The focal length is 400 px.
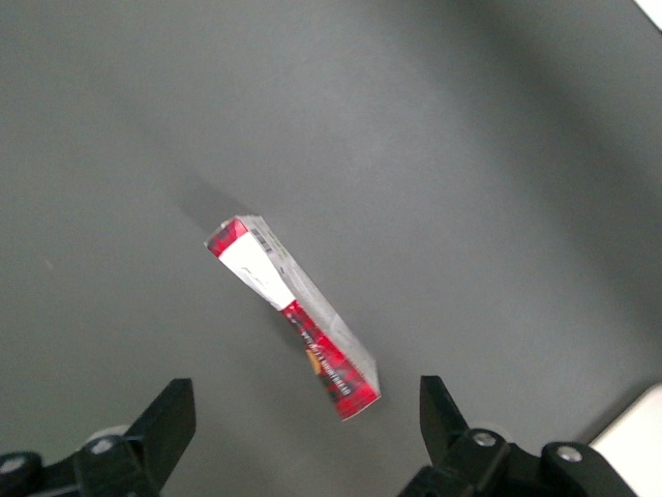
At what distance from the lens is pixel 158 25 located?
17.52 inches

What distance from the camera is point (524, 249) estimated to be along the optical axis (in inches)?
17.44

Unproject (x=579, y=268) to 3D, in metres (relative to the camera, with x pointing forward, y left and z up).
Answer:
(0.442, -0.272, -0.016)

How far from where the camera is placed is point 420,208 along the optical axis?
44.6 centimetres

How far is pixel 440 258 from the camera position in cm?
45.0

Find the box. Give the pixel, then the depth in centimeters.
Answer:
[292,316], 36.0 centimeters

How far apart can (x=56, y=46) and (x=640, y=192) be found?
0.67 meters

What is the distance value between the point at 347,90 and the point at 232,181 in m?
0.16

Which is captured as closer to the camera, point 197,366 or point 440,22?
point 440,22

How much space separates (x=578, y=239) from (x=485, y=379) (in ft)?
0.61

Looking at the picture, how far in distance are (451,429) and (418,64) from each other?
1.354 ft

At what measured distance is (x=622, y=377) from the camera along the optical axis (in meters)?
0.45

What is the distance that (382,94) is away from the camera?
1.436 ft

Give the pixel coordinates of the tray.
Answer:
[643, 418]

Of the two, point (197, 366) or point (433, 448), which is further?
point (197, 366)

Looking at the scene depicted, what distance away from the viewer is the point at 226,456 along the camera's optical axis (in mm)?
485

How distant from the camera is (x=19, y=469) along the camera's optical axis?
0.10m

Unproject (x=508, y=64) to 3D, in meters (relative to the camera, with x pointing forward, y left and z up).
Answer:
(0.427, -0.187, 0.203)
